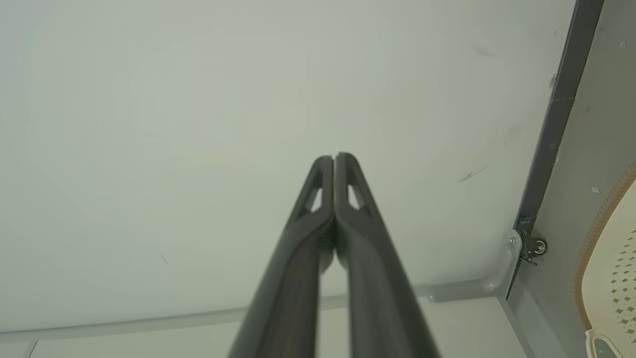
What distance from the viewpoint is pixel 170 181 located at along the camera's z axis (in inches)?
25.34

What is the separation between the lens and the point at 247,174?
651 mm

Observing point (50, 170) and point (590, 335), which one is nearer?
point (590, 335)

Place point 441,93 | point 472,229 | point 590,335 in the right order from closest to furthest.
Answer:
point 590,335, point 441,93, point 472,229

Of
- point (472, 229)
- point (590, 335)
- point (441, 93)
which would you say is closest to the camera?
point (590, 335)

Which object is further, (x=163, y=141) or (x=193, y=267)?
(x=193, y=267)

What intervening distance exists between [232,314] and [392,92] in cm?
66.8

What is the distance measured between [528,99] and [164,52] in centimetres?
59.1

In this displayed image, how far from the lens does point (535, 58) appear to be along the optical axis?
560 mm

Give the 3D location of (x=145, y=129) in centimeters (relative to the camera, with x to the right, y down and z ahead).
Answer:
(-28.2, -8.3, 57.5)

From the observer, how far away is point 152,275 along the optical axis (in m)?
0.791

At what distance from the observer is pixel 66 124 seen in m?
0.554

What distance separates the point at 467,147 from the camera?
651 millimetres

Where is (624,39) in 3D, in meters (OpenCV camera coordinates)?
(0.437, -0.199, 0.490)

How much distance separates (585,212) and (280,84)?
0.573 metres

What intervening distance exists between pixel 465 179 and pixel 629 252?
0.302m

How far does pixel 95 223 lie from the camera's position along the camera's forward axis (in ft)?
2.244

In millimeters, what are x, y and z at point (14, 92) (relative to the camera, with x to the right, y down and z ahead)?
(-453, -130, 514)

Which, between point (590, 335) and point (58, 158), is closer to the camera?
point (590, 335)

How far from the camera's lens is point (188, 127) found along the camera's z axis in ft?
1.911

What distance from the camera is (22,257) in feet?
2.357

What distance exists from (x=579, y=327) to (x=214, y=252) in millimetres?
739

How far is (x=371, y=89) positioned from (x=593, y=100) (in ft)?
1.186
